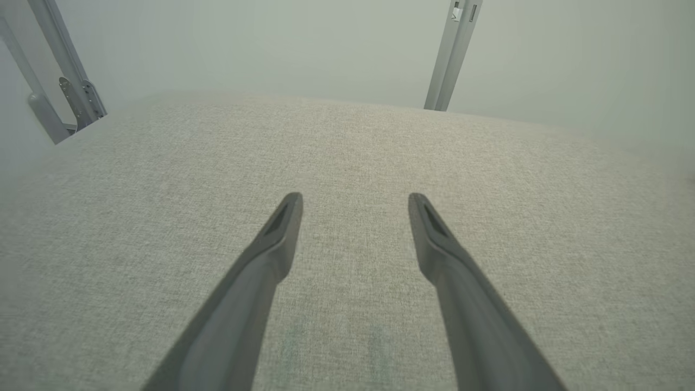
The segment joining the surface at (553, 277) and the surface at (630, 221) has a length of 13 cm.
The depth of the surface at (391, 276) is 17 cm.
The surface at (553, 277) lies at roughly 18 cm from the camera.
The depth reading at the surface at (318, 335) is 15 cm.
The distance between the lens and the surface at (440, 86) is 68 cm.
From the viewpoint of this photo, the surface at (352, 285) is 17 cm away.
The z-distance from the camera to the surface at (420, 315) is 16 cm.
